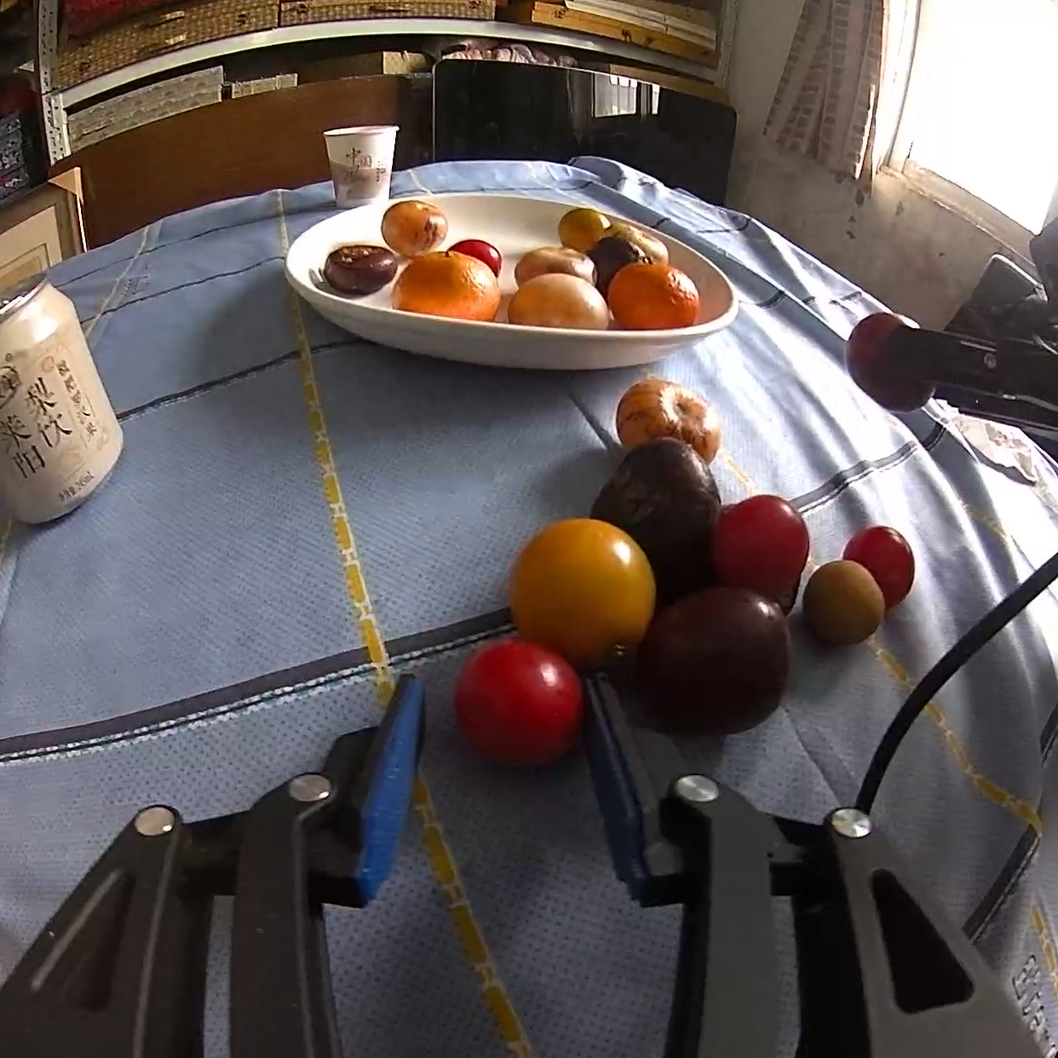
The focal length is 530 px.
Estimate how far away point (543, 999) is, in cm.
8.4
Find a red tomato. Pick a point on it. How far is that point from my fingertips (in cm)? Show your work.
Where the fingertips would meet: pixel (500, 698), depth ≈ 13.1 cm
Red tomato: pixel (520, 701), depth ≈ 10.7 cm
Ahead = object depth - fingertip depth = 10.7 - 13.1 = -2.4 cm
Right of the fingertips ≈ 0.4 cm
Down from the fingertips ≈ -0.5 cm
Total distance = √(ahead² + right² + down²) = √((-2.4)² + 0.4² + (-0.5)²) = 2.5 cm
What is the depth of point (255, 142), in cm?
81.6
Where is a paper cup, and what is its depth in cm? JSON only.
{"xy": [359, 152], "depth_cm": 36.4}
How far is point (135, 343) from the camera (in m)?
0.244
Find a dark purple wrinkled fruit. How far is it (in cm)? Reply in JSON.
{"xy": [714, 659], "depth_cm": 11.2}
